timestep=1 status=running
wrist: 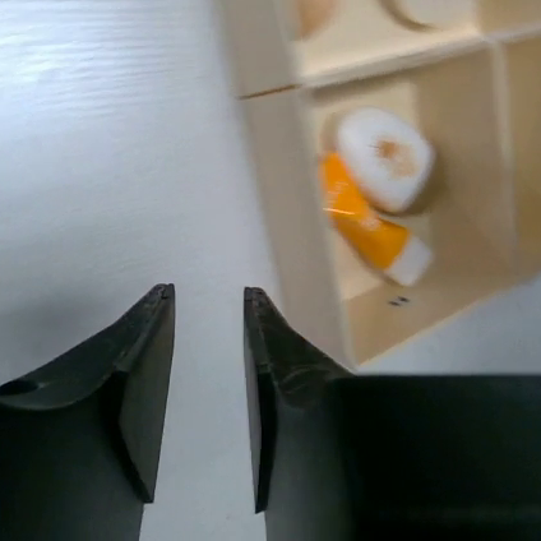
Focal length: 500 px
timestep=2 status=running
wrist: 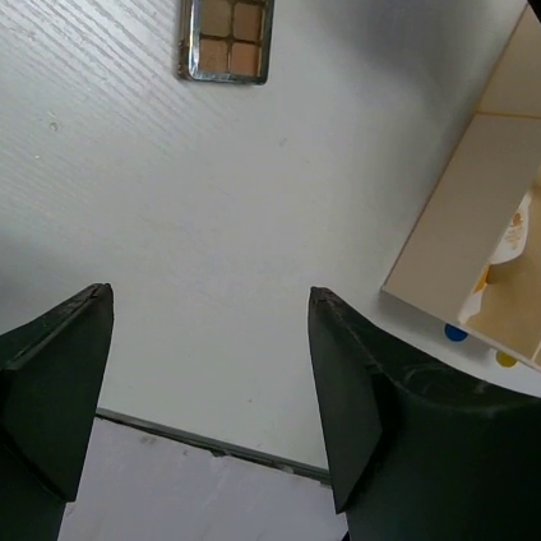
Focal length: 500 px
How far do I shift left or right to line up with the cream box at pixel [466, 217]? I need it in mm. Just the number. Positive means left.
-188
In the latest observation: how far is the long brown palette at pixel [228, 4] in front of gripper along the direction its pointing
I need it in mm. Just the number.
188
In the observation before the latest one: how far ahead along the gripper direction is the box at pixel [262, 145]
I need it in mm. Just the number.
159
